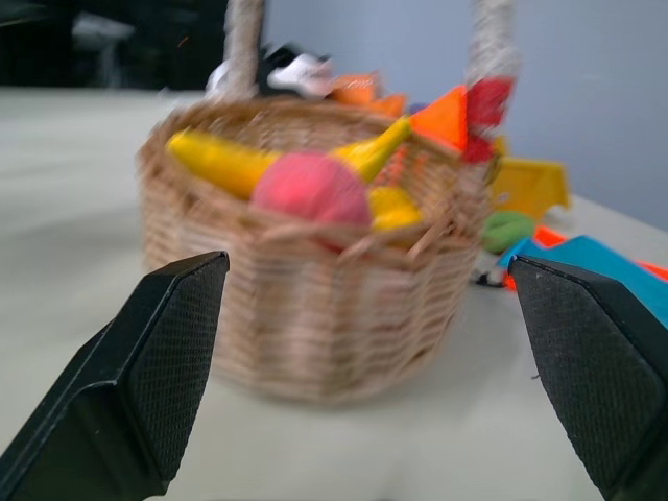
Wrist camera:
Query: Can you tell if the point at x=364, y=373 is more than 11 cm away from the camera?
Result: yes
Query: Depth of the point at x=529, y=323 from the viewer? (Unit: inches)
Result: 3.7 in
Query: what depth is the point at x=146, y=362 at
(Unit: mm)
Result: 61 mm
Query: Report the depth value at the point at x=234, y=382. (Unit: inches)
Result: 8.0 in
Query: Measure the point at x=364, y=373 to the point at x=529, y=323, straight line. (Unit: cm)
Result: 10.4 cm
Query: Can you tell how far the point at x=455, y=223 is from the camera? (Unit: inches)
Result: 6.8 in
